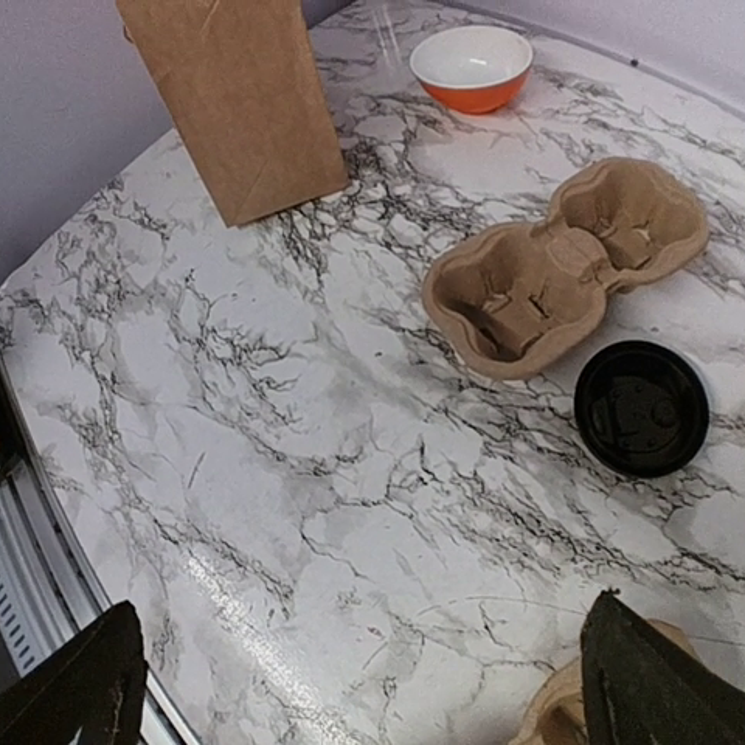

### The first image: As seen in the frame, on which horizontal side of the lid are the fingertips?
left

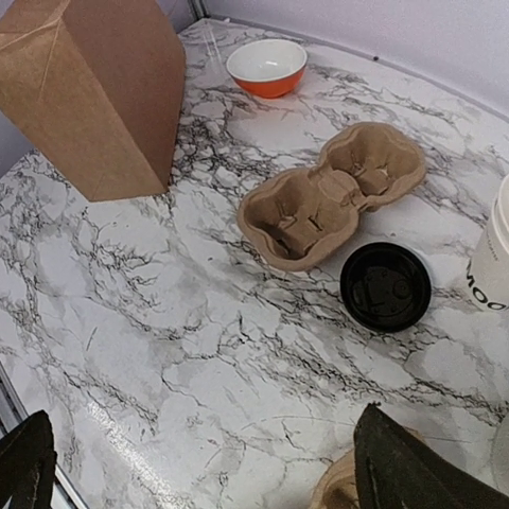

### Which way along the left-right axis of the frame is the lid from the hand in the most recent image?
right

